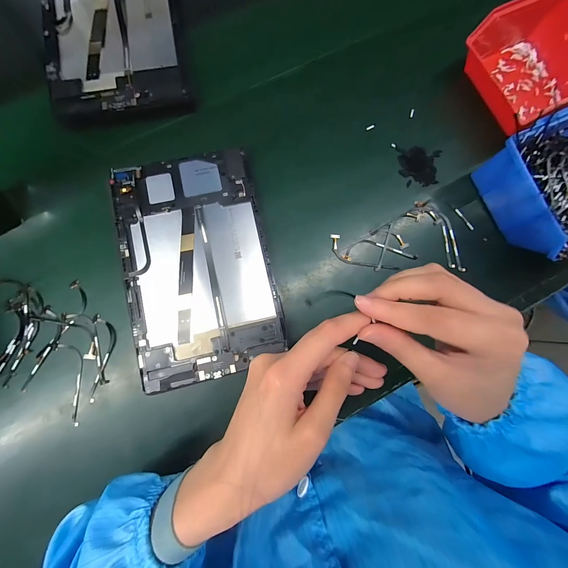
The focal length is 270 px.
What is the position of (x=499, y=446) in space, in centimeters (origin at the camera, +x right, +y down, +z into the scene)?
(14.5, 11.0, 18.0)

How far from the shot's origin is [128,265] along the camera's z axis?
0.282 meters

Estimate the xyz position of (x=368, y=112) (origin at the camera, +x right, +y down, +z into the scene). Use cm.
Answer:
(10.8, -22.1, 34.5)

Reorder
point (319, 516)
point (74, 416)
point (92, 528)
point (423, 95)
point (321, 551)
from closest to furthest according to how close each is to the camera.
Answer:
point (92, 528), point (321, 551), point (319, 516), point (74, 416), point (423, 95)

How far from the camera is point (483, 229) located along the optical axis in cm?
31.9

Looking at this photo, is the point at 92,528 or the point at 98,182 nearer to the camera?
the point at 92,528

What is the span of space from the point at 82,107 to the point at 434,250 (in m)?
0.432

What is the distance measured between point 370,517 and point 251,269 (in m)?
0.237

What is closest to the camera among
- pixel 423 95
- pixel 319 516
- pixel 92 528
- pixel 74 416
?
pixel 92 528

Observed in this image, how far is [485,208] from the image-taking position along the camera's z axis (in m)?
0.320

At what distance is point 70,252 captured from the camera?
29.2cm

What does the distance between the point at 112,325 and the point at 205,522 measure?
0.700ft

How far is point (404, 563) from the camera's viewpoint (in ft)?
0.591

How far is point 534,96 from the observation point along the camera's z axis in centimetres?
34.6

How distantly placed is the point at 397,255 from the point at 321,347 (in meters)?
0.204

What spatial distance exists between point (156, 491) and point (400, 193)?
1.211 ft

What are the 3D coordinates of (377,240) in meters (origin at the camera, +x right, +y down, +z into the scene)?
(0.108, -0.050, 0.312)

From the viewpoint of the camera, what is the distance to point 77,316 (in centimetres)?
28.7

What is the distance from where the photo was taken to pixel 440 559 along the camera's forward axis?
0.581 ft

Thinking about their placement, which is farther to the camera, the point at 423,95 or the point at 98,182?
the point at 423,95

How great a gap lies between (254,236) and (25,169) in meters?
0.273

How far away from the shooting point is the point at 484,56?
34.7cm

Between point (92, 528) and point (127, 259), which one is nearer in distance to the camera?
point (92, 528)
